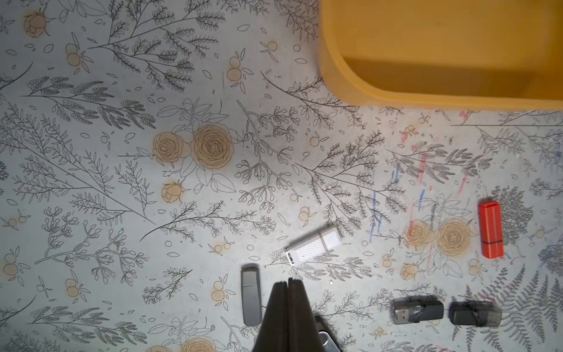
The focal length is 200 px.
The estimated depth of the white drive at x=315, y=245 from the camera is 19.1 centimeters.
The depth of the swivel drive at x=327, y=339 is 20.0 centimeters.
Relative to the camera, the surface at x=70, y=164 sits at a depth of 17.9 centimeters.
In the comparison between the surface at x=416, y=19 and the surface at x=468, y=226, the closer to the camera is the surface at x=416, y=19.
